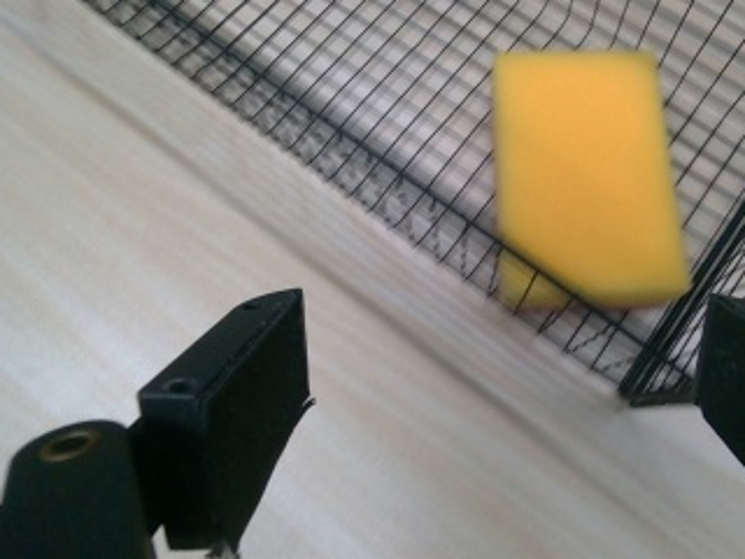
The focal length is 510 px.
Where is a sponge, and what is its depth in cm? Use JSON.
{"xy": [587, 175], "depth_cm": 19.7}
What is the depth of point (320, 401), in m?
0.21
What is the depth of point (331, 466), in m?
0.20
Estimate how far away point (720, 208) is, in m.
0.23
